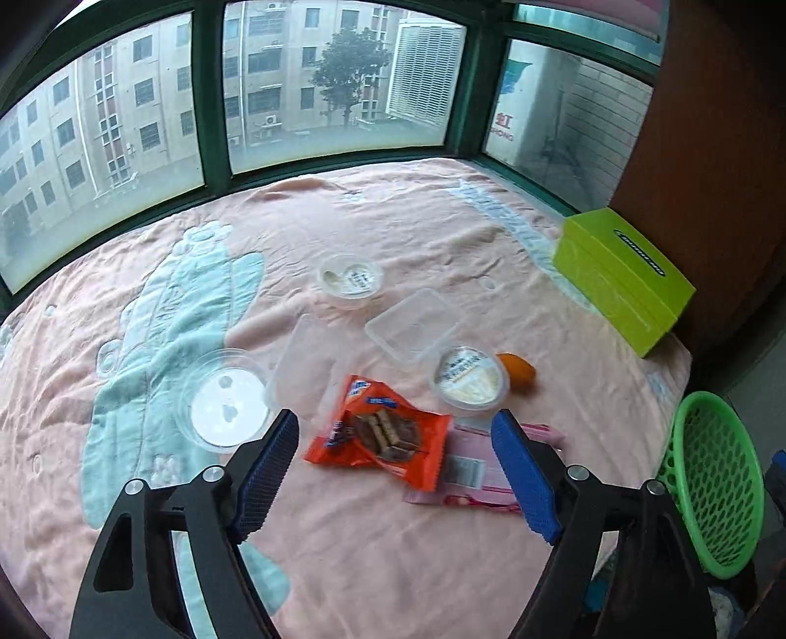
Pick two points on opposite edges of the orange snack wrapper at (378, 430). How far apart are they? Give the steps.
Physical span ≈ 7.9 cm
Edge pixels: (333, 418), (444, 447)
Span in pixels = √((444 − 333)² + (447 − 418)²) = 115 px
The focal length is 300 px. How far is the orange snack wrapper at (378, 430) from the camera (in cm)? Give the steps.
Distance = focal length × physical span ÷ span in pixels = 300 × 7.9 ÷ 115 = 20.6 cm
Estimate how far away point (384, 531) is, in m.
0.18
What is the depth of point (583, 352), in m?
0.30
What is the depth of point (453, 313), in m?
0.32
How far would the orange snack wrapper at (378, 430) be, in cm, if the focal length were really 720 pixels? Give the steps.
Distance = focal length × physical span ÷ span in pixels = 720 × 7.9 ÷ 115 = 49.5 cm
